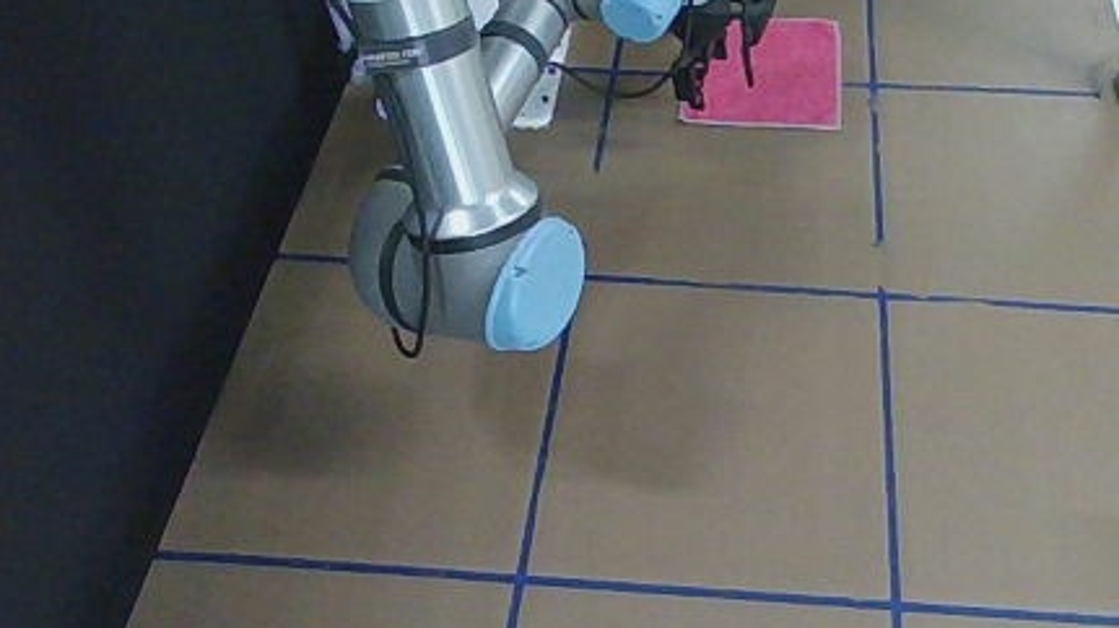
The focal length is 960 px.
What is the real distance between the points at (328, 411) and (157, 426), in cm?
24.7
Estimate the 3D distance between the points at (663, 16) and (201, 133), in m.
0.653
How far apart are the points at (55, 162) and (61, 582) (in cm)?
45.5
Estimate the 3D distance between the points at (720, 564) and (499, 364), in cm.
36.8
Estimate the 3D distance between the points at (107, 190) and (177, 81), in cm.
19.2
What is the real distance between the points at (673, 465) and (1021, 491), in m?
0.393
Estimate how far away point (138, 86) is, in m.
1.070
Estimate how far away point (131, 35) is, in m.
1.046
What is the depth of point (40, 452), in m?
0.976
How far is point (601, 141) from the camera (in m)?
1.395
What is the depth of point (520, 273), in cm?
77.8
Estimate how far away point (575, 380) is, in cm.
116.1
